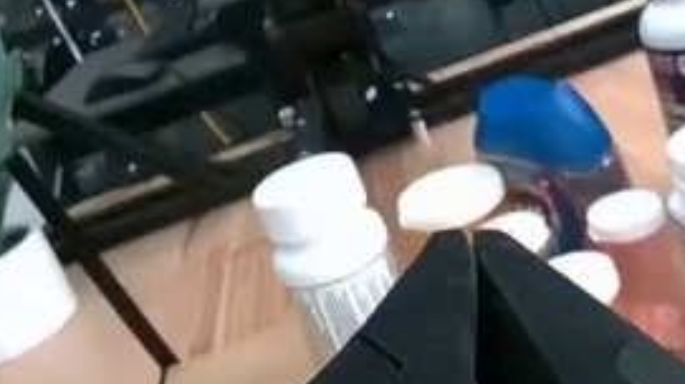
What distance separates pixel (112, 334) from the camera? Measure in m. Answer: It's roughly 0.594 meters from the lens.
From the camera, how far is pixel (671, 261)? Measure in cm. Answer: About 27.1 centimeters from the camera.
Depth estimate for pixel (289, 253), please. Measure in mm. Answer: The camera is 321 millimeters from pixel (289, 253).
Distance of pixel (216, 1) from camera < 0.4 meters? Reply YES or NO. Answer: NO
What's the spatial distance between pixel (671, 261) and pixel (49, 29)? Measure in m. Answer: Looks like 3.697 meters.
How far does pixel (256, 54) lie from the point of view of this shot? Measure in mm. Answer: About 1069 millimeters from the camera.
